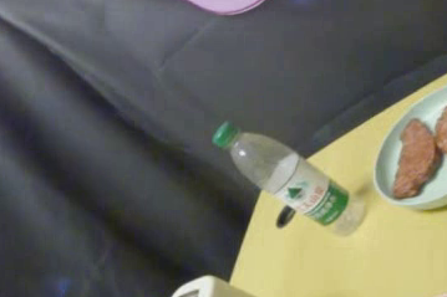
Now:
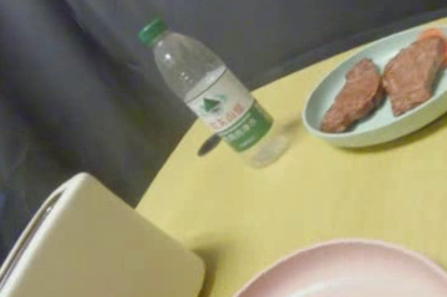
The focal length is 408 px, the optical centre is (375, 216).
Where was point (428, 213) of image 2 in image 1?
out of view
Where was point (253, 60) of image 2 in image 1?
[299, 126]
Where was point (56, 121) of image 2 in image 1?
[130, 214]
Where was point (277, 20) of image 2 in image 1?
[312, 87]
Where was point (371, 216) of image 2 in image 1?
out of view
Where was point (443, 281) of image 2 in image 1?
out of view
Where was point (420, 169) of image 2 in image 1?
out of view
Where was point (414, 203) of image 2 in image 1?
out of view
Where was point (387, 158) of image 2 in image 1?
out of view
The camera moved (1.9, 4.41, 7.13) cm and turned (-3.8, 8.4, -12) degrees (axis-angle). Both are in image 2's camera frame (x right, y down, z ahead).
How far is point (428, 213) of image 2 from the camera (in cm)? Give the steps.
Same point in image 1: out of view, so can't triangulate
Depth by eye ≈ 30.7 cm
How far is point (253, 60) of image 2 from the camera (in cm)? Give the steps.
Same point in image 1: (299, 126)
Lens distortion: too large to triangulate
Depth by eye ≈ 77.1 cm
